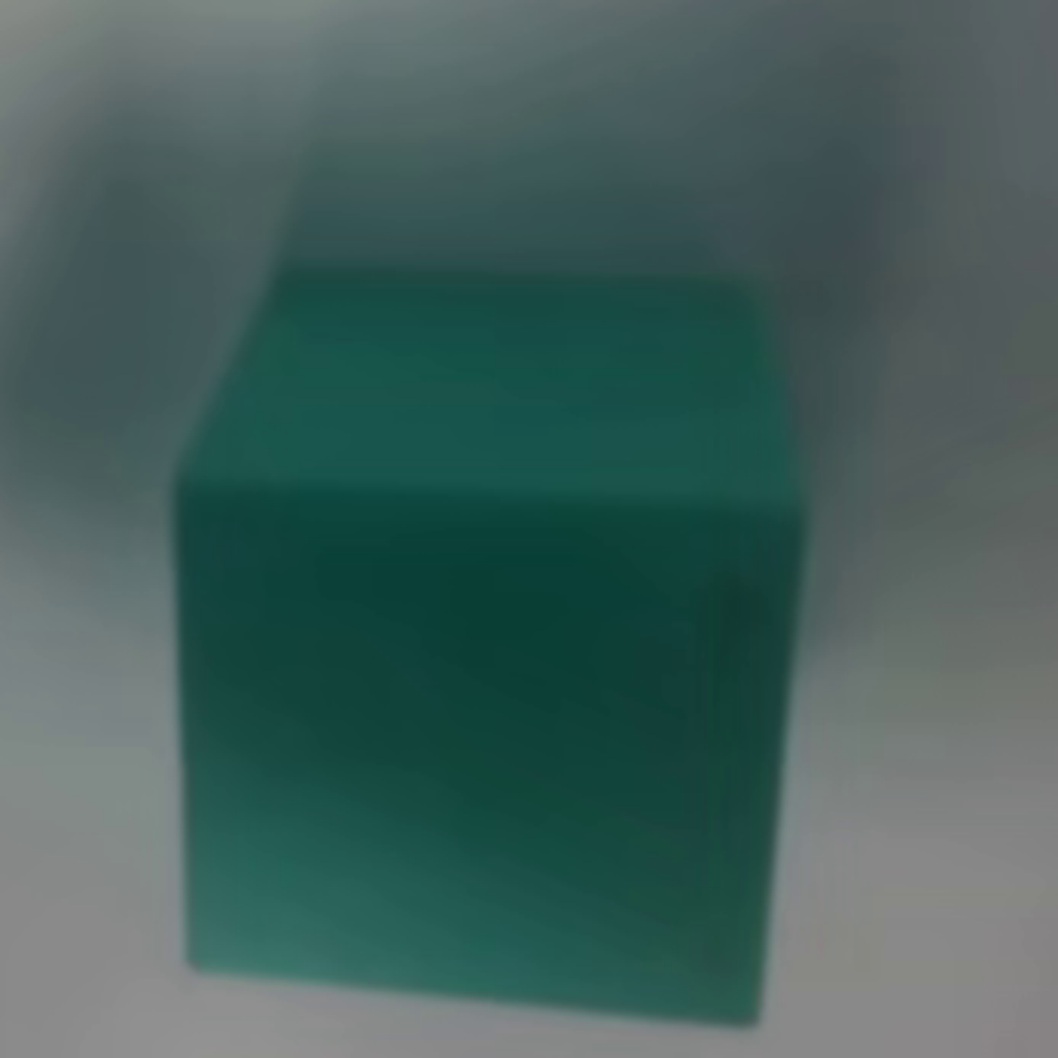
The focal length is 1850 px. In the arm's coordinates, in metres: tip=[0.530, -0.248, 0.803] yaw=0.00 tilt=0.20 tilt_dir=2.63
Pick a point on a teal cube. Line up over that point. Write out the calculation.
Teal cube: pixel (492, 510)
Going straight down, the gripper lands at: (352, 751)
Error right in the image ≈ 0.009 m
Error up in the image ≈ 0.018 m
Image right, in the arm's axes = (cos(yaw), sin(yaw)) = (cos(0.00), sin(0.00)) = (1.000, 0.000)
Image up, in the arm's axes = (-sin(yaw), cos(yaw)) = (0.000, 1.000)
Move = error right · image right + error up · image up = 0.009 · (1.000, 0.000) + 0.018 · (0.000, 1.000) = (0.009, 0.018) m
Goal = tip + move = (0.530, -0.248) + (0.009, 0.018) = (0.539, -0.230) m
Distance to move = √(0.009² + 0.018²) = 0.02012 m
Lined up already (within 0.02 m)? 0.02012 ≥ 0.02, so no
